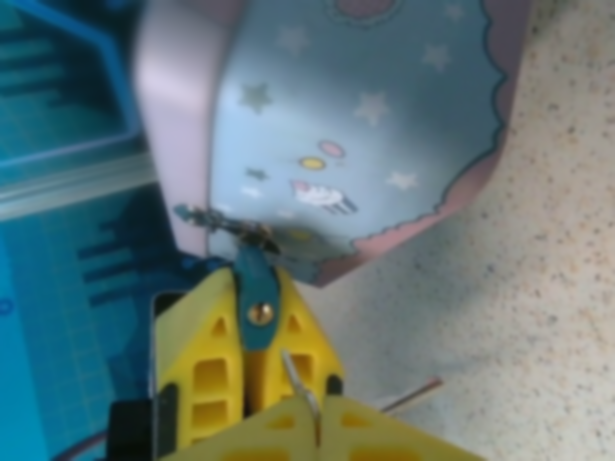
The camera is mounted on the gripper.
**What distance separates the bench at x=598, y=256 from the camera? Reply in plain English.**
Judging by eye, the bench at x=598, y=256 is 16.1 centimetres from the camera.

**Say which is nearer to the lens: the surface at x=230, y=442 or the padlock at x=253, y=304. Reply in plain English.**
Comparing the surface at x=230, y=442 with the padlock at x=253, y=304, the nearer to the camera is the surface at x=230, y=442.

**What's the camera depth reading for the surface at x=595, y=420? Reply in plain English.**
From where the picture was taken, the surface at x=595, y=420 is about 18.3 centimetres away.

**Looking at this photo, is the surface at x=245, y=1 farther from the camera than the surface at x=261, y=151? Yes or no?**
no

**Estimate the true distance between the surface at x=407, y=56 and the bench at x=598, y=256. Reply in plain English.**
distance from the surface at x=407, y=56 to the bench at x=598, y=256 is roughly 12.0 centimetres

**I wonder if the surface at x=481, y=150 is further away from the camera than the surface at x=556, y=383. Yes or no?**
no

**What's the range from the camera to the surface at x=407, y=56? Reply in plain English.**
In camera coordinates, the surface at x=407, y=56 has a depth of 8.6 centimetres.

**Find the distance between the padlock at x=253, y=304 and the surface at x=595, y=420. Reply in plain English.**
The surface at x=595, y=420 lies at a distance from the padlock at x=253, y=304 of about 15.0 centimetres.

